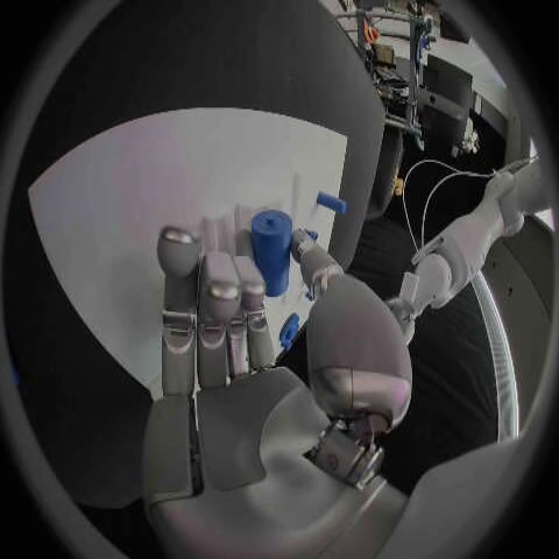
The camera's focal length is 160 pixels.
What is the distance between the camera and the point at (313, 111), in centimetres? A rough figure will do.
15

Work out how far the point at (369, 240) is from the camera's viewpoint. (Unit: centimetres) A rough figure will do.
162

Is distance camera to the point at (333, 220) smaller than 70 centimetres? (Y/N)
Y

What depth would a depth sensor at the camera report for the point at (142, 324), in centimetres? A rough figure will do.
10

